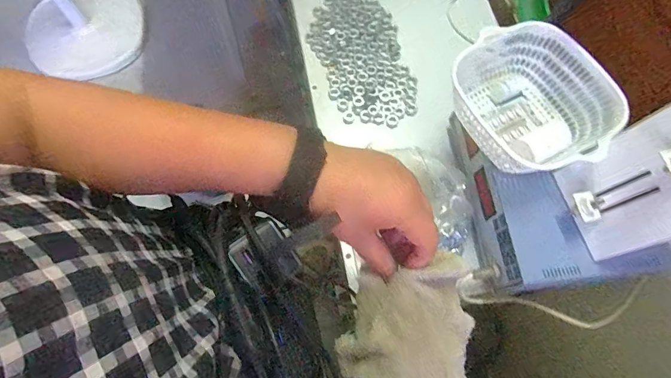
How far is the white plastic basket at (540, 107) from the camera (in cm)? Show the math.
Edge pixels: (453, 101), (628, 101)
True span ≈ 20.4 cm
Span in pixels = 628 - 453 = 175 px
Focal length ≈ 400 px
Depth = focal length * true span / span in pixels = 400 * 20.4 / 175 = 46.6 cm
